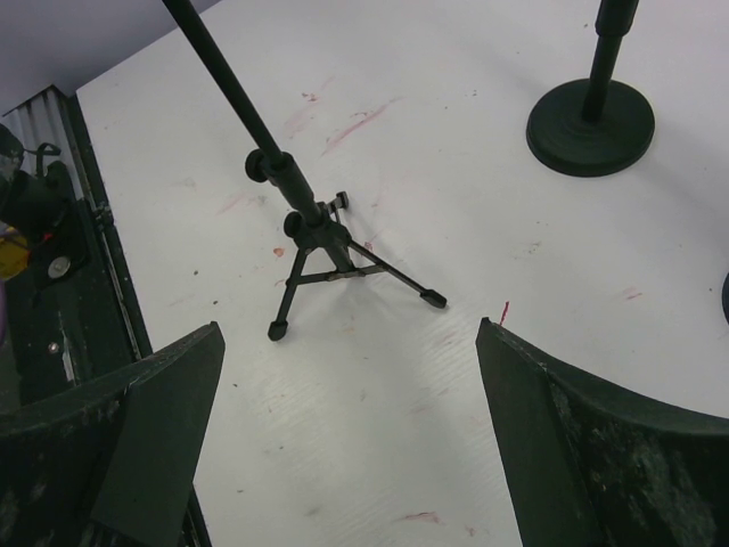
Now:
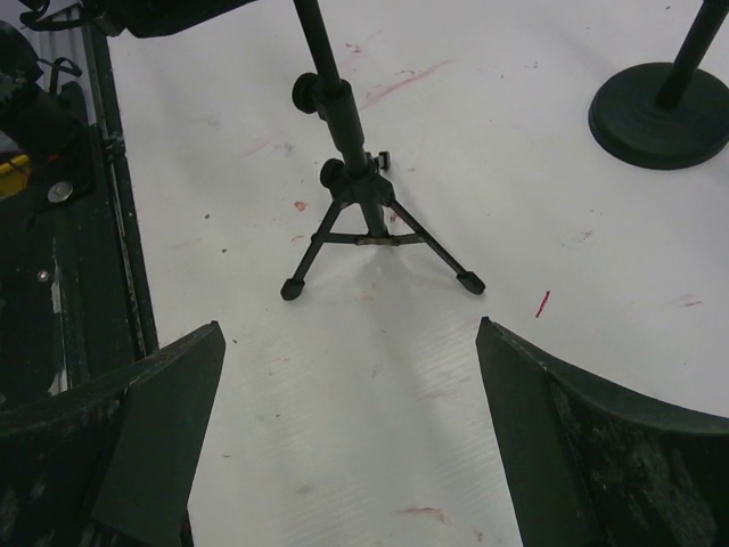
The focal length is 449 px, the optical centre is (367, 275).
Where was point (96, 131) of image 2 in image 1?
[84, 205]
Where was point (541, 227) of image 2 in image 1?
[495, 243]
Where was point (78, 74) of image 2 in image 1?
[59, 153]
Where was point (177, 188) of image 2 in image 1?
[165, 249]
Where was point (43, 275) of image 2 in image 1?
[54, 347]
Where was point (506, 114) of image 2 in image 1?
[453, 142]
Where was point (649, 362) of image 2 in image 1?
[602, 355]
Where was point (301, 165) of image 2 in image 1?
[274, 214]
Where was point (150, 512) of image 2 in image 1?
on the gripper
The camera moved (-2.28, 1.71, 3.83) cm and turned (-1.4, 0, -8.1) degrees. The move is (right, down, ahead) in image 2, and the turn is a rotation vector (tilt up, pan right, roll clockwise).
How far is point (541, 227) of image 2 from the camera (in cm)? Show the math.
Match in image 1: (495, 243)
Lens distortion: small
Corrected for the turn = (495, 243) rotated by (1.4, 0, 8.1) degrees = (499, 250)
Disparity in x = 499 − 541 = -42 px
Pixels from centre = 499 − 367 = 132 px
Depth = (focal length × move right − pixels from centre × move ahead) ÷ disparity = (449 × (-2.28) − 132 × 3.83) ÷ (-42) = (-1023.72 − 505.56) ÷ (-42) = -1529.28 ÷ (-42) = 36.4 cm
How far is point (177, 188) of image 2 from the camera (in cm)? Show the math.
Match in image 1: (165, 249)
Lens distortion: small
Corrected for the turn = (165, 249) rotated by (1.4, 0, 8.1) degrees = (171, 210)
Disparity in y = 210 − 188 = 22 px
Pixels from centre = 210 − 275 = -65 px
Depth = (focal length × move down − pixels from centre × move ahead) ÷ disparity = (449 × 1.71 − (-65) × 3.83) ÷ 22 = (767.79 − (-248.95)) ÷ 22 = 1016.74 ÷ 22 = 46.2 cm
